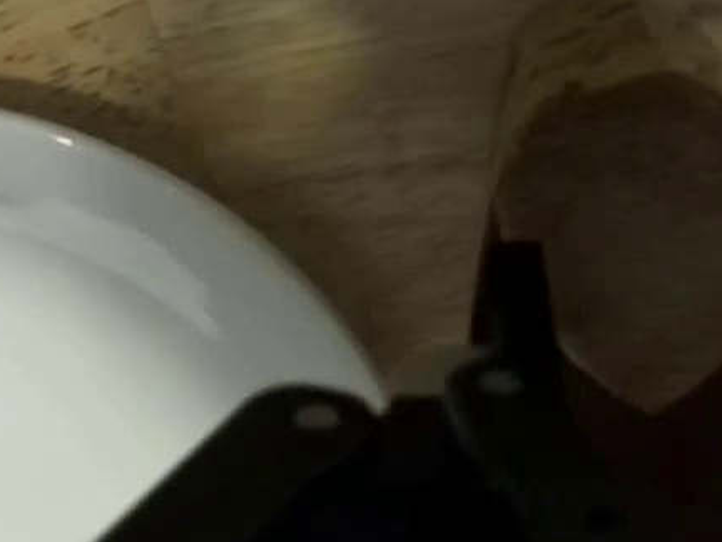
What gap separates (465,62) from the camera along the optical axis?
0.202 metres

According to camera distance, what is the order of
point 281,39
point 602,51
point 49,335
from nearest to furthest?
1. point 602,51
2. point 281,39
3. point 49,335

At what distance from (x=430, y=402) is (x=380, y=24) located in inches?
3.42

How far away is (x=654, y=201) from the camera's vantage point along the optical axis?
208mm

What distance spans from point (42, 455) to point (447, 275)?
0.086m

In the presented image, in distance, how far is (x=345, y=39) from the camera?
0.203 metres

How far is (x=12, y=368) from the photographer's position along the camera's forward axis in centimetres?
23.3

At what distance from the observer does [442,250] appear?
8.71 inches

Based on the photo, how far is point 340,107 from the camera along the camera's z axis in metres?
0.209

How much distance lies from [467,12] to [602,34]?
1.05 inches

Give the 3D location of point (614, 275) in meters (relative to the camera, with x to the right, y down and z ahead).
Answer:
(0.045, 0.001, 0.216)

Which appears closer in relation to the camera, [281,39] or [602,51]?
[602,51]

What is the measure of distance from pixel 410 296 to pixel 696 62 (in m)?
0.072

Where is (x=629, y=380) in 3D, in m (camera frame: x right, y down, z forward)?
(0.050, 0.020, 0.226)

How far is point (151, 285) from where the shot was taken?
0.716ft

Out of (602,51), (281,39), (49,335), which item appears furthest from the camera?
(49,335)

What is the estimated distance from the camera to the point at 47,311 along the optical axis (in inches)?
8.89

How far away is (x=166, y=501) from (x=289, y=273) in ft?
0.340

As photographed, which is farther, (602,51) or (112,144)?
(112,144)

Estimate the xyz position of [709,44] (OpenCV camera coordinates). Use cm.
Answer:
(5.7, -3.7, 19.3)

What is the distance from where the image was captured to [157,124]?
0.215 meters

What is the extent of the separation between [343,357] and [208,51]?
58 mm
